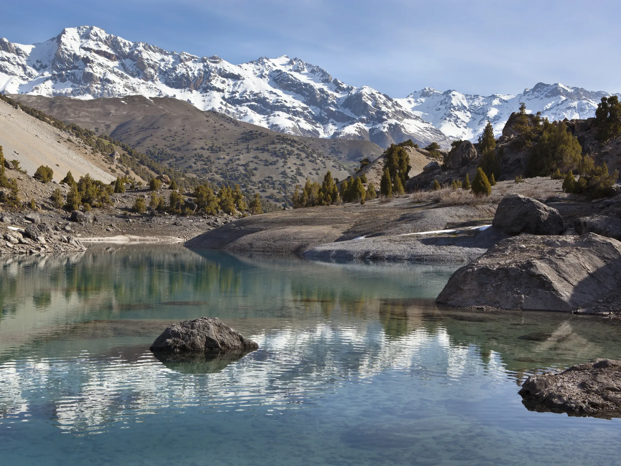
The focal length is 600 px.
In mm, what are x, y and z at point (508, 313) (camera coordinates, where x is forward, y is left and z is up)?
(24326, -8070, -3289)

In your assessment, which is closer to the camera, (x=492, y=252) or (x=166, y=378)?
(x=166, y=378)

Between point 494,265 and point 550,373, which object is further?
point 494,265

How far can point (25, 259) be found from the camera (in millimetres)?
53908

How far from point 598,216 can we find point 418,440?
36.9 meters

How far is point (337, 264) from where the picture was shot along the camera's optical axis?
51486 mm

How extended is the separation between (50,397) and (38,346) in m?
5.87

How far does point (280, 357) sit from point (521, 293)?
12688 mm

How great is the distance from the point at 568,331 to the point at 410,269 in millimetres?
25132

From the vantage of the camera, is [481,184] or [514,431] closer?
[514,431]

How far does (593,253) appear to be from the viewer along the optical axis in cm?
2677

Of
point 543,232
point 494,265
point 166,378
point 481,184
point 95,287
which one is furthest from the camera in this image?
point 481,184

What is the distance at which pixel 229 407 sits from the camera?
41.0ft

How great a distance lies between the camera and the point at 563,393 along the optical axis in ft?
41.6

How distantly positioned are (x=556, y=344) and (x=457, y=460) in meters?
10.3

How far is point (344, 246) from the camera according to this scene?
58.2m

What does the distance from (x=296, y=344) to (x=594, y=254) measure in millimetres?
15617

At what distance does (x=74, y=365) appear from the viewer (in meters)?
15.6

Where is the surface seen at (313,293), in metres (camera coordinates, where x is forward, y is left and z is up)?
(32.62, -0.15, -3.29)

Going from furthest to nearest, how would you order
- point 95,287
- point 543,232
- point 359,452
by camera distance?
point 543,232, point 95,287, point 359,452

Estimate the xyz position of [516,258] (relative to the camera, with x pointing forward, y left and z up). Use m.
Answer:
(26.57, -9.18, -1.15)

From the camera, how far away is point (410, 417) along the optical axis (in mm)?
11949

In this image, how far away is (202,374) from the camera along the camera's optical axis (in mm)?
14993
